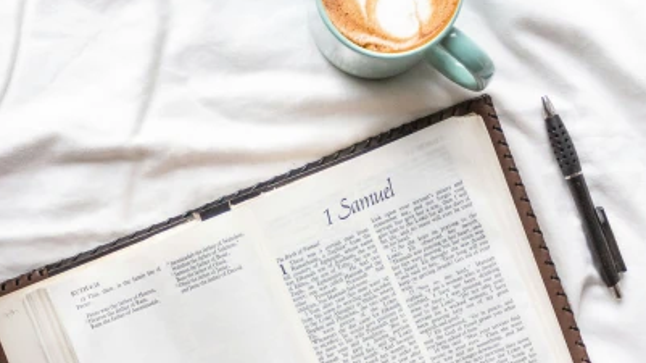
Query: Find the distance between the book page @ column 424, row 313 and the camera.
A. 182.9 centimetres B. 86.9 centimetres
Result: B
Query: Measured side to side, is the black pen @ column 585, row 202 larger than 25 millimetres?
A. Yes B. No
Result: B
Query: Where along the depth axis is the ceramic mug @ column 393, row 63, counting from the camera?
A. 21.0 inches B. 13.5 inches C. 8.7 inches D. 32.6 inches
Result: D
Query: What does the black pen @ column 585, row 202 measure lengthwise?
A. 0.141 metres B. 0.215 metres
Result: A
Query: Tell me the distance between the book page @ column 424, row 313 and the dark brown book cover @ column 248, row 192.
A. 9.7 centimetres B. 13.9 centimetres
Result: B
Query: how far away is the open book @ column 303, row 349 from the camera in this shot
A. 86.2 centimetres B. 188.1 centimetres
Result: A
